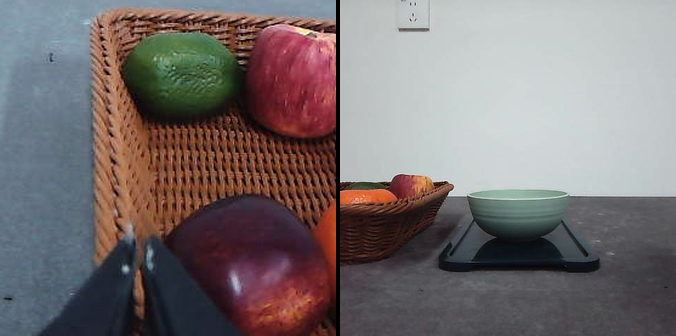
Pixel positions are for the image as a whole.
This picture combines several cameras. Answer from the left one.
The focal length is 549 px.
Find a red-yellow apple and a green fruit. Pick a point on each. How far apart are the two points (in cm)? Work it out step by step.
Red-yellow apple: at (301, 80), depth ≈ 33.3 cm
Green fruit: at (183, 74), depth ≈ 34.7 cm
Difference across the image ≈ 7.0 cm
Depth difference = 34.7 - 33.3 = 1.4 cm
Straight-line distance = √(difference across the image² + depth difference²) = √(7.0² + 1.4²) = 7.1 cm
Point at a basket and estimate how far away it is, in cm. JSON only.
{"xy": [118, 147], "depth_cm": 25.0}
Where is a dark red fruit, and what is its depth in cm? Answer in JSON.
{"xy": [256, 270], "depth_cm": 19.3}
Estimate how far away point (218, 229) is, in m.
0.204
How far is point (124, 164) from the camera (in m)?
0.243
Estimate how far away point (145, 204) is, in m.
0.277
